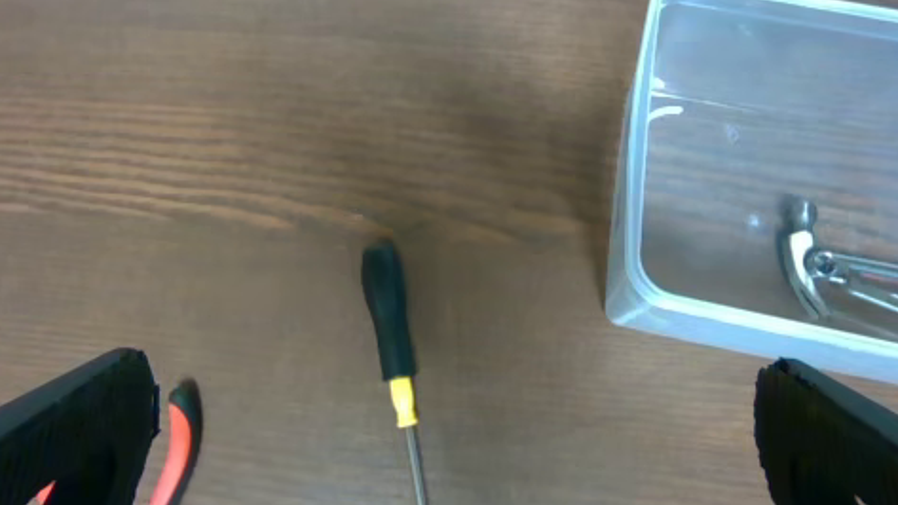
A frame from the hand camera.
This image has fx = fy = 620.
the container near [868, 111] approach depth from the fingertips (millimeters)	314
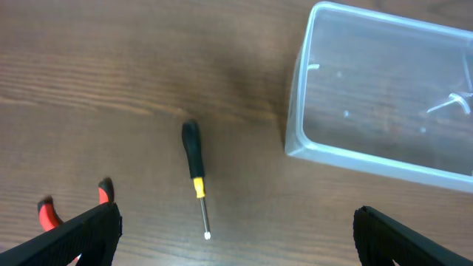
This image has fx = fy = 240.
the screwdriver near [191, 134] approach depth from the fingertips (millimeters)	214
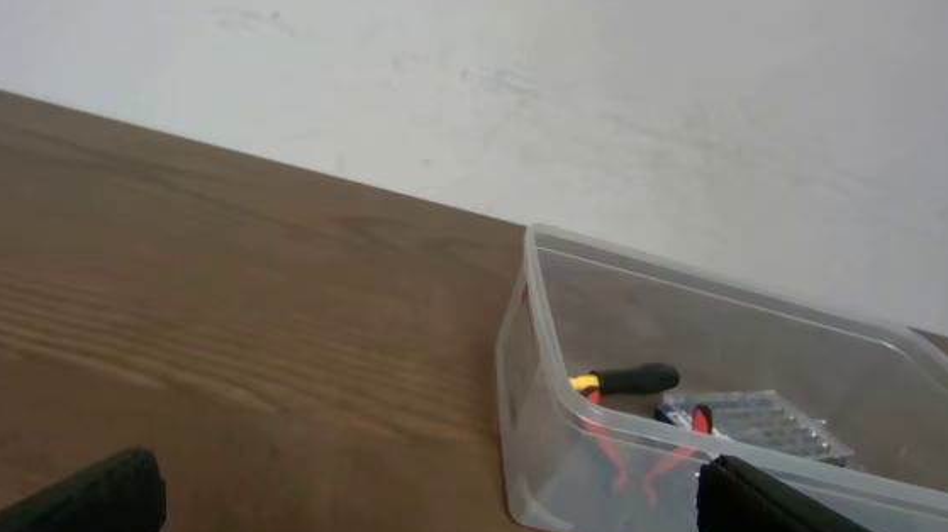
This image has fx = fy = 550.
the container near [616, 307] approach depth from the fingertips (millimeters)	287
